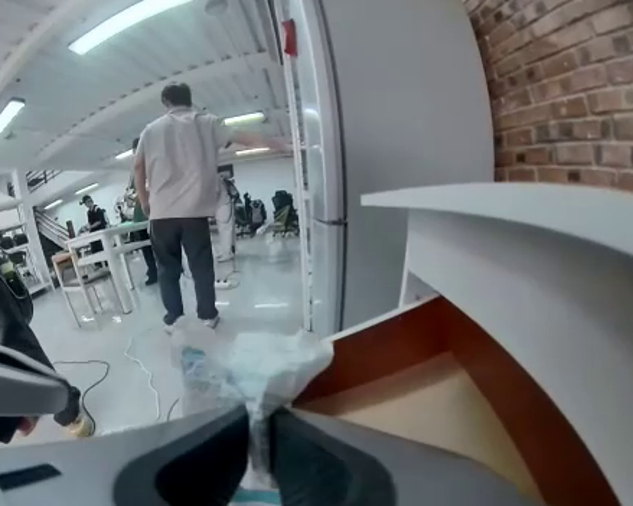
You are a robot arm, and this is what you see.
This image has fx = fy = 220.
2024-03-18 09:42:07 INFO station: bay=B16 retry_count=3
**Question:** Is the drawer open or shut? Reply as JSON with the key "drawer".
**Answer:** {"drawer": "open"}

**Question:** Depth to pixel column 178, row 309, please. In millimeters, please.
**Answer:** roughly 1249 mm

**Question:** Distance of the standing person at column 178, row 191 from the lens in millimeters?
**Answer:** roughly 1135 mm

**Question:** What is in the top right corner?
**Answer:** It is a brick wall.

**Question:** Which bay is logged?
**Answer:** The logged bay is B16.

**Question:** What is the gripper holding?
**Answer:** A clear plastic bag

